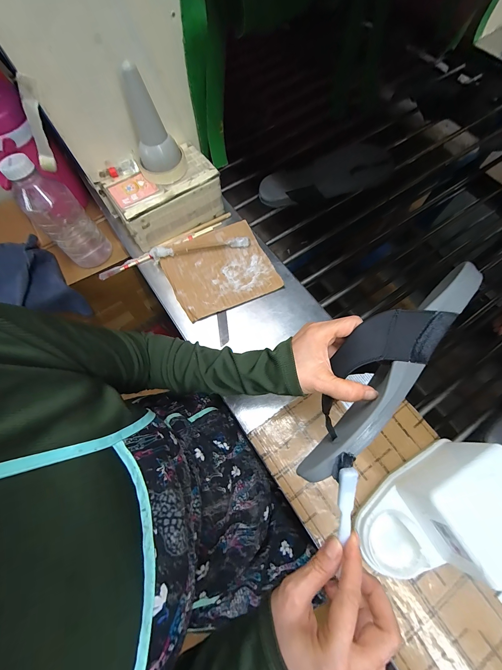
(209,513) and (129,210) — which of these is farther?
(129,210)

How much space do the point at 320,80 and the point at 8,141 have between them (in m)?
0.733

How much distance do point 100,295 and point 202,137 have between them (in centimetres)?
44.5

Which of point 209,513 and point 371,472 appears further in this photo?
point 371,472

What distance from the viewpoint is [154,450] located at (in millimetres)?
230

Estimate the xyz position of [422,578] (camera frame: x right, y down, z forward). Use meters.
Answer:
(0.217, 0.309, 0.336)

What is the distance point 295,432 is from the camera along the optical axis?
1.316 feet

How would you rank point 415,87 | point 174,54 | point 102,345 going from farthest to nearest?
point 415,87
point 174,54
point 102,345

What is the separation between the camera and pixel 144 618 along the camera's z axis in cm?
18.0

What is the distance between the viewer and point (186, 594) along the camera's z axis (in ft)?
0.701

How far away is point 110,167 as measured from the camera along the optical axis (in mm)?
482

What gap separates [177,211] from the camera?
19.68 inches

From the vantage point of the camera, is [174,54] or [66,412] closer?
[66,412]

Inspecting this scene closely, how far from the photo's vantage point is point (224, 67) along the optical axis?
1.512 ft

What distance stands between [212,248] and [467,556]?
1.817 feet

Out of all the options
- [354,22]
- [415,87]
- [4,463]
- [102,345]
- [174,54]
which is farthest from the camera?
[415,87]

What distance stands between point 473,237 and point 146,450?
46.02 inches

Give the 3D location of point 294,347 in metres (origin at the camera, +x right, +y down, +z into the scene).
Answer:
(0.045, 0.013, 0.273)

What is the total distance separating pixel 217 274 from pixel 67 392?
35.1 centimetres

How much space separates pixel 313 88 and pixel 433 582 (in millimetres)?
1044

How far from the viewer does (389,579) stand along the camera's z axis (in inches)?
13.16

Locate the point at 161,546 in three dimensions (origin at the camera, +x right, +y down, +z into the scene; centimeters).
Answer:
(-6.8, 16.0, 20.1)

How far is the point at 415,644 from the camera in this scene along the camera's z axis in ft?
1.029
